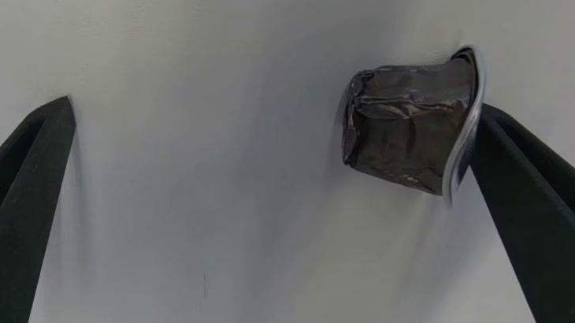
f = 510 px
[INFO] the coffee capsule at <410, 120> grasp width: 3.0 cm
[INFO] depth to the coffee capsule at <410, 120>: 10.7 cm
